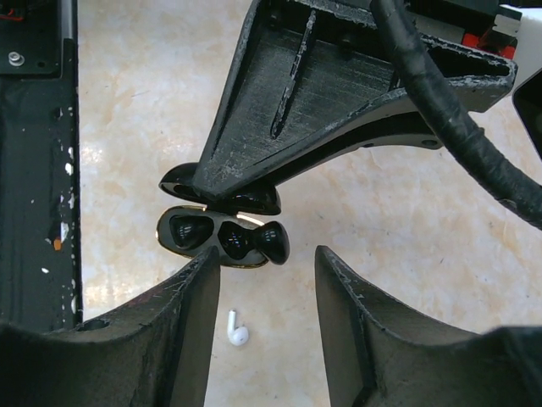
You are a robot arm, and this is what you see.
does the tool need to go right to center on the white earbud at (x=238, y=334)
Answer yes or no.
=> no
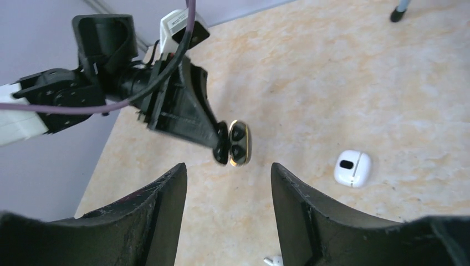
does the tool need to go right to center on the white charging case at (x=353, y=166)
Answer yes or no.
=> yes
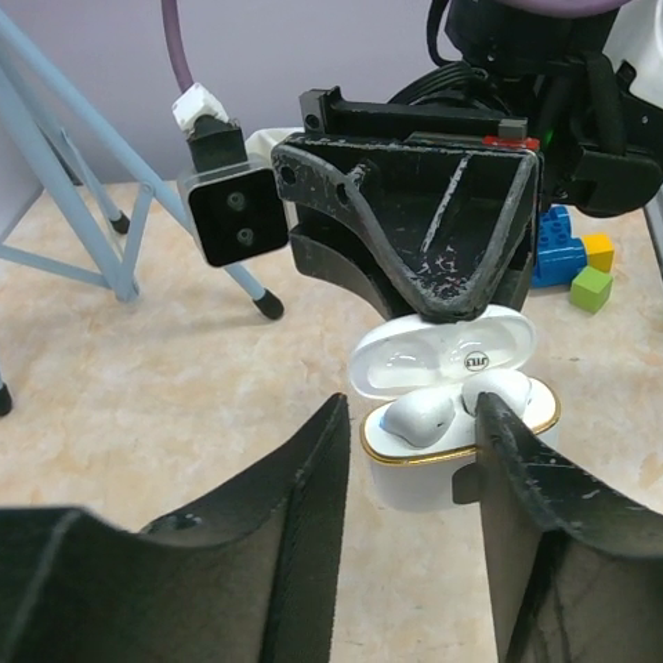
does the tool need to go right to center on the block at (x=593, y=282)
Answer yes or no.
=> yes
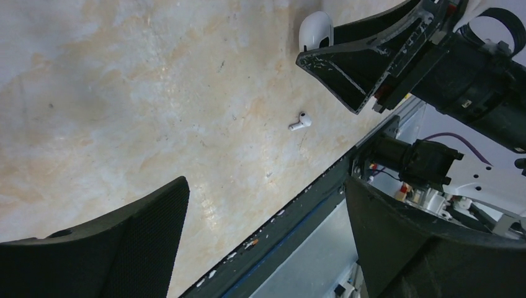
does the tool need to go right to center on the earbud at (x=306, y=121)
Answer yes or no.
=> yes
